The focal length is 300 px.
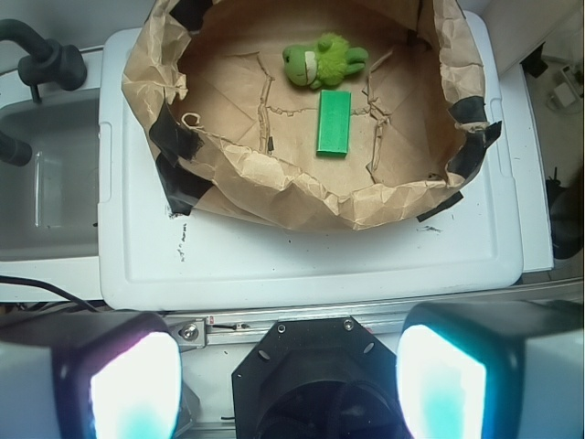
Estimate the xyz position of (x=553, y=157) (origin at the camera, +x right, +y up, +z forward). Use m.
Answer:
(0.285, 0.068, 0.285)

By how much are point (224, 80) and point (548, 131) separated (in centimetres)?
33.9

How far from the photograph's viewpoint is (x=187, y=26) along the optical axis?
22.2 centimetres

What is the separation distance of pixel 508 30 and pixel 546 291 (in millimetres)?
259

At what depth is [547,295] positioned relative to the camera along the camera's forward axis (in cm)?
27.1

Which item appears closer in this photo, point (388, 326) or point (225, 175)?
point (225, 175)

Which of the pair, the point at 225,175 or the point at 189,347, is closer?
the point at 225,175

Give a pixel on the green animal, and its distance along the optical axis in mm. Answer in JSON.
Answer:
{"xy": [322, 62], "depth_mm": 269}

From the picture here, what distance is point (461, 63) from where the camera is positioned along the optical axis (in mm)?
198

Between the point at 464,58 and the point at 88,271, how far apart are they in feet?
1.18

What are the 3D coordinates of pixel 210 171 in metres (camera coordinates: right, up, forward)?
(-0.044, 0.035, 0.199)

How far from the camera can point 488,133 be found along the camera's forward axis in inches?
7.61

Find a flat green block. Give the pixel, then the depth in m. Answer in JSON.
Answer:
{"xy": [333, 123], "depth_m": 0.282}

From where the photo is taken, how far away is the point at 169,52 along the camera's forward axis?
8.55 inches

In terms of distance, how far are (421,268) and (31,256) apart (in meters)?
0.38

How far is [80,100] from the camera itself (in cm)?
29.3

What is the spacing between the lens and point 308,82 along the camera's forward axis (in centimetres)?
28.1

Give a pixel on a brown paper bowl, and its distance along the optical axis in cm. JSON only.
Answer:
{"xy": [274, 188], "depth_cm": 18.6}

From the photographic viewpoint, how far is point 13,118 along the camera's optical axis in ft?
0.96
